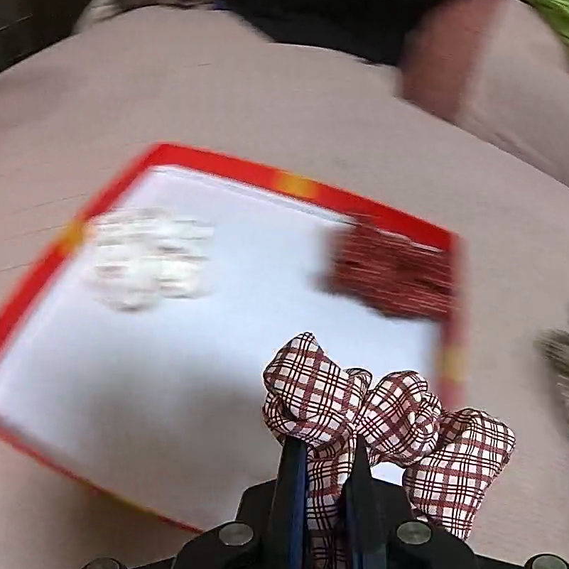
If this photo were mirrored side-to-side, on which side of centre would the red-and-white checked scrunchie near (389, 411) be: left or right?
left
Numbering them 1 and 2 from the left in this photo, which gets number 1, the red-and-white checked scrunchie near (389, 411) or the white scrunchie near (148, 266)?
the white scrunchie
After a top-bottom mirror of this image, would the dark red scrunchie near (396, 273) sit in the left or right half?
right
Which fits the blank to make this true, farther from or closer to: 'the red-and-white checked scrunchie near (389, 411) is ___ the camera than the white scrunchie near (148, 266)'?
closer to
If this photo were flipped upside down, would the dark red scrunchie near (396, 273) appear below the red-and-white checked scrunchie near (389, 411)?
yes
To get the white scrunchie near (148, 266) out of the picture by the longest sideways route, do I slide it left or right?
right
